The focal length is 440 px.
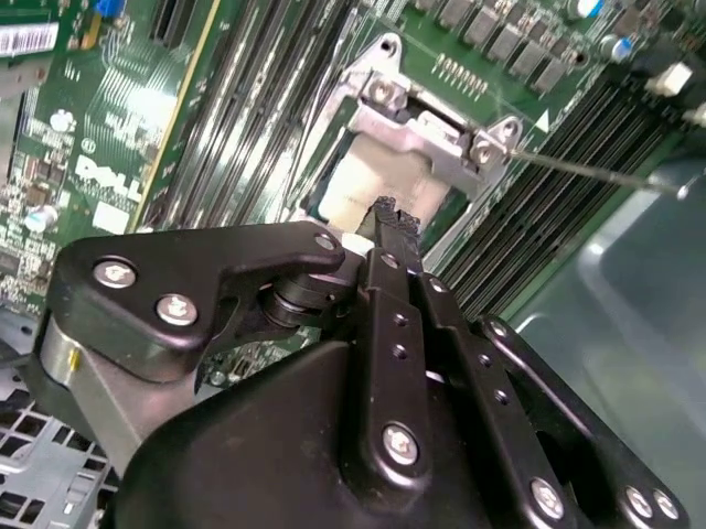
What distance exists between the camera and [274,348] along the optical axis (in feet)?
0.734

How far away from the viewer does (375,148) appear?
16.3 cm

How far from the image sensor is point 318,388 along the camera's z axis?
75 mm

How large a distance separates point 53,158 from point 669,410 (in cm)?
23.7

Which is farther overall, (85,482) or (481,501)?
(85,482)

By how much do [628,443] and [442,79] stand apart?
13.9cm

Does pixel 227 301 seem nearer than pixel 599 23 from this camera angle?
Yes

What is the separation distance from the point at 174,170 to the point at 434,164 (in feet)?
0.320

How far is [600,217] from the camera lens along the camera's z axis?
0.188 metres

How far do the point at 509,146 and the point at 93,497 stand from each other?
262 millimetres

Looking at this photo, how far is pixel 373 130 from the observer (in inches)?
6.14

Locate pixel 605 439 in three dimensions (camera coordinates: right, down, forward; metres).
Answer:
(0.054, 0.038, 0.092)

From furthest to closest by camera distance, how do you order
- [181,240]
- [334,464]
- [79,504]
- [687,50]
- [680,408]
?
[79,504]
[687,50]
[680,408]
[181,240]
[334,464]

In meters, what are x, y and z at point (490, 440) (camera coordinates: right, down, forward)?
(0.023, 0.030, 0.073)

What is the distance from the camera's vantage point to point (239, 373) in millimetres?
217

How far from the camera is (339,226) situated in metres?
0.181

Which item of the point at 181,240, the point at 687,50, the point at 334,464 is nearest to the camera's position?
the point at 334,464

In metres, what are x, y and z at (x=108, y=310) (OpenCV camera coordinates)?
(-0.036, 0.007, 0.065)

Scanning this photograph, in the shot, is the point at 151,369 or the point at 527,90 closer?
the point at 151,369

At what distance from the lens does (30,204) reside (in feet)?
0.595

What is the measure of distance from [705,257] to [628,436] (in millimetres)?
67

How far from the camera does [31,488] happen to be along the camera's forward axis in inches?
8.46

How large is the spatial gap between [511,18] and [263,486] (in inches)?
6.22
